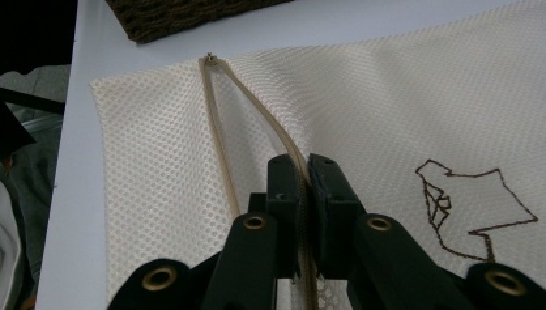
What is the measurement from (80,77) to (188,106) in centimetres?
18.3

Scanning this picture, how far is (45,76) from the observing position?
1266mm

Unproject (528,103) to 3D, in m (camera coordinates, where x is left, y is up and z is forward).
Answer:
(-0.169, 0.034, 0.187)

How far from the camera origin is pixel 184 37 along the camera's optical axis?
0.30 meters

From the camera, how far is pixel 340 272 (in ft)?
0.25

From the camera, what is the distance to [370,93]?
0.21m

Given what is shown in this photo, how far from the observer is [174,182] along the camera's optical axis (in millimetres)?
164

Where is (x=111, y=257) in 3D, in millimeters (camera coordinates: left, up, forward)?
(84, -53, 146)

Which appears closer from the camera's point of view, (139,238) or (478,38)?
(139,238)

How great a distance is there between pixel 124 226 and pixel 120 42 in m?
0.24

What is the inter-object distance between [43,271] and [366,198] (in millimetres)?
206

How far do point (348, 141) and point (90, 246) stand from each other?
182mm

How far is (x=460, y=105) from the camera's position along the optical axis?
0.19 metres

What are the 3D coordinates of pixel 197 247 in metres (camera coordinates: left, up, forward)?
(0.035, -0.043, 0.132)

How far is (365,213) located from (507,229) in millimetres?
125

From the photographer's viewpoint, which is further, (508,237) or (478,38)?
(478,38)

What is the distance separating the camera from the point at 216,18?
1.005ft

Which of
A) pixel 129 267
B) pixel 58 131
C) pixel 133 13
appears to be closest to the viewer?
pixel 129 267

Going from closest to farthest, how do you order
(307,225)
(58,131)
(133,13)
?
(307,225)
(133,13)
(58,131)

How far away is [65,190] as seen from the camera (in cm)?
21.0

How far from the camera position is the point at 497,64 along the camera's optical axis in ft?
0.68

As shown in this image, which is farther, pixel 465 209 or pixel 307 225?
pixel 465 209

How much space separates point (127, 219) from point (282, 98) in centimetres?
11.1
